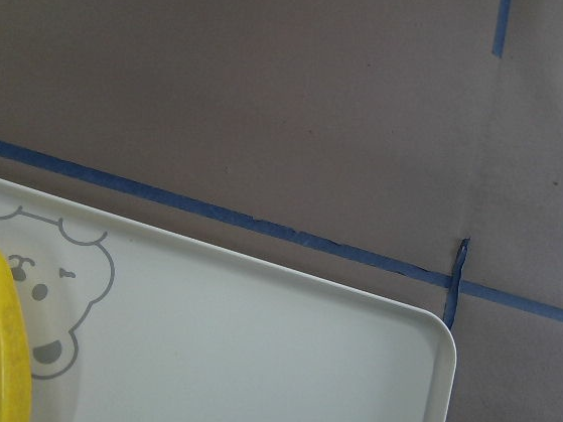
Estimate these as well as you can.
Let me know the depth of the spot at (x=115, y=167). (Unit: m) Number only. 0.325
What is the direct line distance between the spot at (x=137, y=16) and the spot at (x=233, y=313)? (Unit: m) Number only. 0.226
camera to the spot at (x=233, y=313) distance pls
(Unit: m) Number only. 0.323
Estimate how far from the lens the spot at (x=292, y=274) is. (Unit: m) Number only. 0.330
